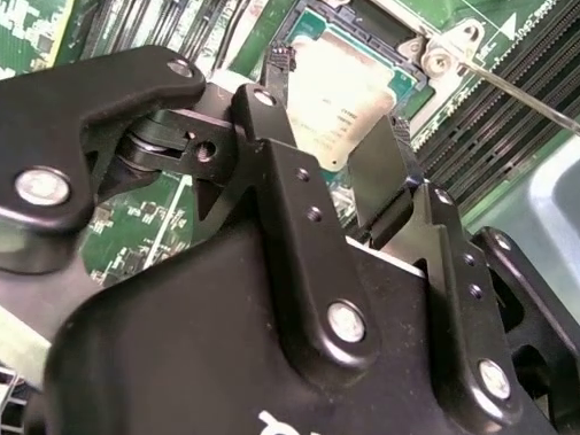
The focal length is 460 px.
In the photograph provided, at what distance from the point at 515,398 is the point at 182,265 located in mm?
58

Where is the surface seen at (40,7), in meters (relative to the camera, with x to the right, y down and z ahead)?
(-0.078, -0.066, 0.140)

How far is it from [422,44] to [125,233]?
0.144 meters

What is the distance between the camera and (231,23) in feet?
0.466

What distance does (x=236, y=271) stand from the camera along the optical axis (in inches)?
2.93

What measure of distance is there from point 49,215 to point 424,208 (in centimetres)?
9.2

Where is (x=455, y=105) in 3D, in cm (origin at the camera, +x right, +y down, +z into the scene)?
(6.0, -4.1, 16.2)

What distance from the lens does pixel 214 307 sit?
0.067 m

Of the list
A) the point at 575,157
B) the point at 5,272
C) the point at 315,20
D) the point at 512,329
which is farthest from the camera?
the point at 575,157

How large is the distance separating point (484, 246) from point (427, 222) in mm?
19

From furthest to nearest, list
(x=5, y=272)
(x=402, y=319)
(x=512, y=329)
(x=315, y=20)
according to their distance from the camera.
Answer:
(x=315, y=20) > (x=512, y=329) > (x=402, y=319) > (x=5, y=272)

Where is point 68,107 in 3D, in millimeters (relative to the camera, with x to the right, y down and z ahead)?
(-38, -19, 78)

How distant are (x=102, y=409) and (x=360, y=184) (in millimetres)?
119

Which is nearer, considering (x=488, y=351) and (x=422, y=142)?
(x=488, y=351)

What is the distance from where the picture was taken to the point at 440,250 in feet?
0.331

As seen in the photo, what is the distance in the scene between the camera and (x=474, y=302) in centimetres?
9.0

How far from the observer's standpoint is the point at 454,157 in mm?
176

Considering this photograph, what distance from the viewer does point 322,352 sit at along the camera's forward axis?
6.3cm

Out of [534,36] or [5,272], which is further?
[534,36]

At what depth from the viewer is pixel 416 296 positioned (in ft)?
0.303

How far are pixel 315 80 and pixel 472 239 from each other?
70mm

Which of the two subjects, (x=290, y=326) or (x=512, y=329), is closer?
(x=290, y=326)

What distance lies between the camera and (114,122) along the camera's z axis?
0.283ft
